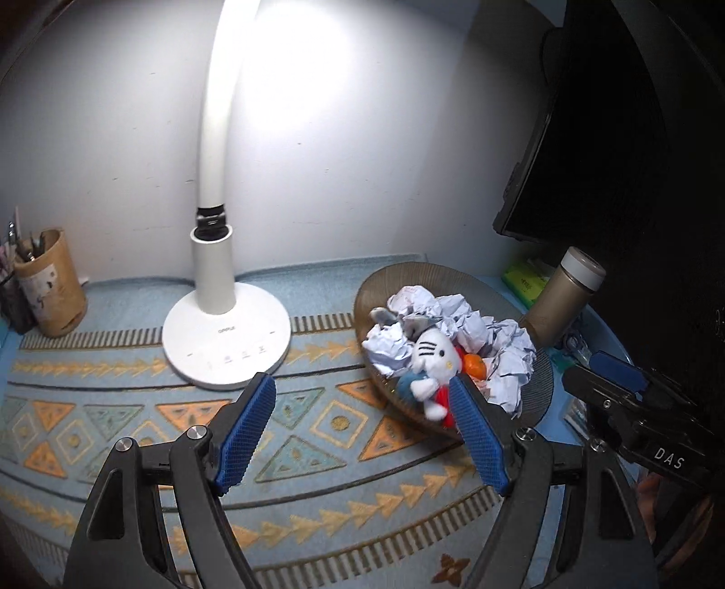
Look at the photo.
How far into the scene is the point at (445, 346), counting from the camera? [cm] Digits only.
24

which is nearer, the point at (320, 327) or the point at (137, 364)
point at (137, 364)

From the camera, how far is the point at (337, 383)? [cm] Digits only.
30

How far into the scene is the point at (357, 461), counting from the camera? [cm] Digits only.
23

